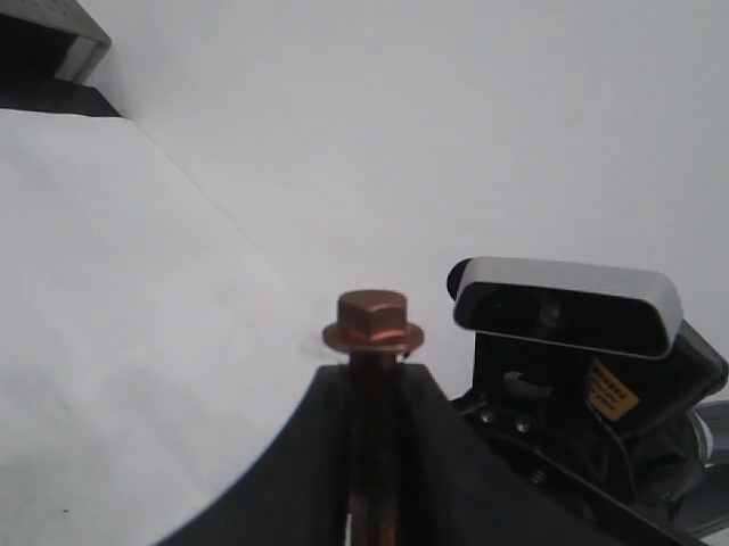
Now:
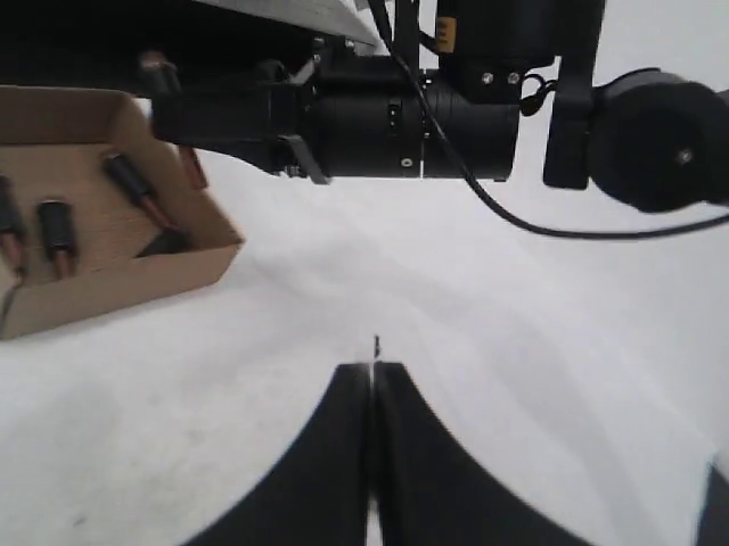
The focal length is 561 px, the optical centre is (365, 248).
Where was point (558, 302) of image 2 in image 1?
[301, 298]
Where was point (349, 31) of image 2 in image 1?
[69, 26]
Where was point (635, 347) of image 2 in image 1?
hidden
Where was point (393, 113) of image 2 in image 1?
moved
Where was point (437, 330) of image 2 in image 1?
[178, 337]
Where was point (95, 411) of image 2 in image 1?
out of view
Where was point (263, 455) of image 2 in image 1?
out of view
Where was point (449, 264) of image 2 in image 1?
[192, 270]
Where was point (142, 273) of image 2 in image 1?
out of view
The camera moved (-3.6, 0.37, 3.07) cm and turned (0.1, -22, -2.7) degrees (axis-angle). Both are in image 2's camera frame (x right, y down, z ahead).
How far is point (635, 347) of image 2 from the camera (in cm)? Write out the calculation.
Same point in image 1: hidden, so can't triangulate
Depth by eye ≈ 61.6 cm
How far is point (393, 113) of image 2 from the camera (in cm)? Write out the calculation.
Same point in image 1: it moved, so can't triangulate
Depth by eye ≈ 27.8 cm
